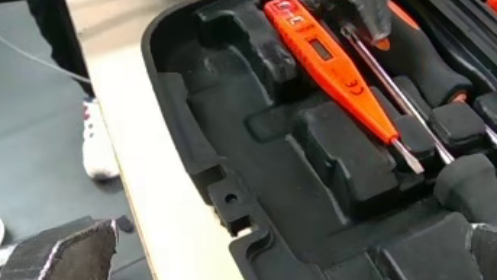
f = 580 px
<question>From this vantage point, how far off is the orange-and-black screwdriver at (318,51)? In centimetres, please. Roughly is fine.</question>
<answer>25</answer>
<question>Quick one: is the orange-and-black screwdriver at (318,51) under 3 cm wide? (yes/no)</question>
<answer>Yes</answer>
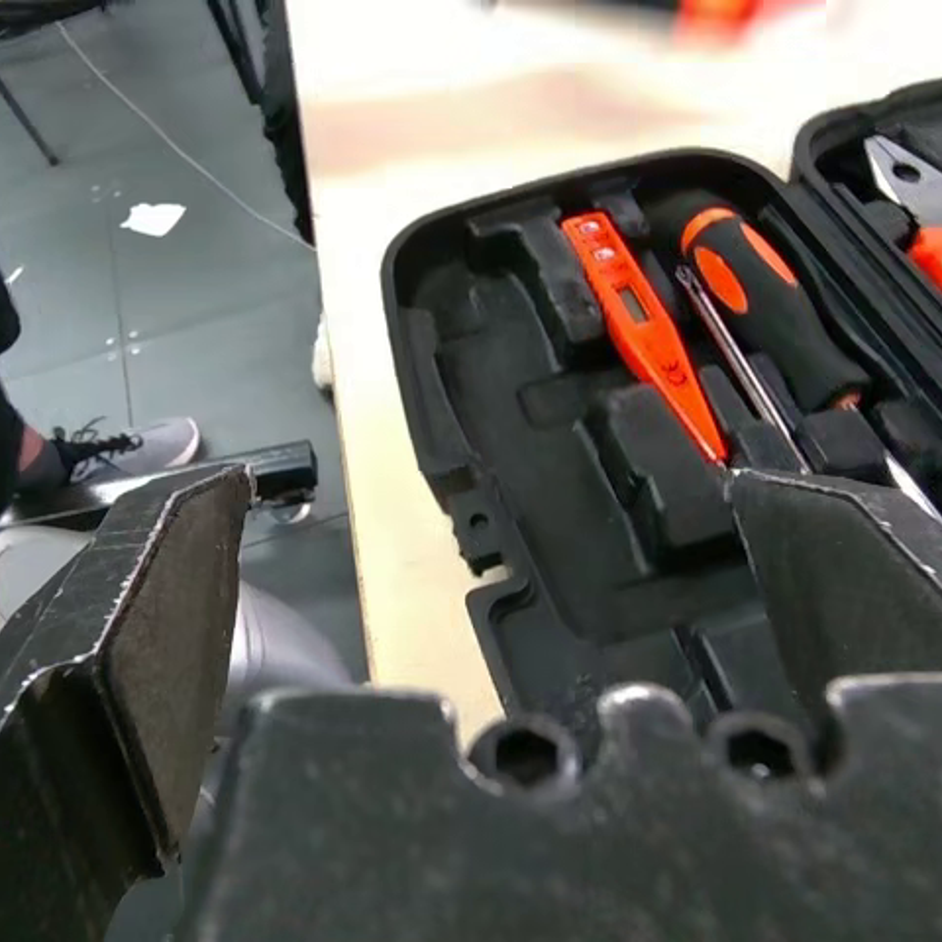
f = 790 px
<question>From this vantage point, how far off is the orange-and-black screwdriver at (642,332)? In centimetres, please. Roughly is fine.</question>
<answer>23</answer>
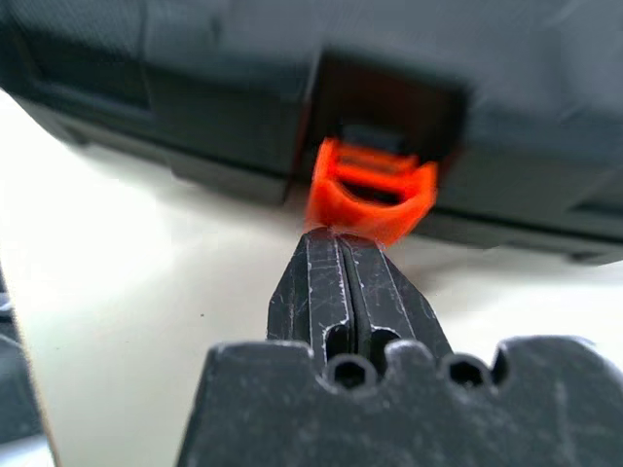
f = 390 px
<question>From this vantage point, how far off is the orange latch? In centimetres, please. Roughly is fine.</question>
<answer>8</answer>
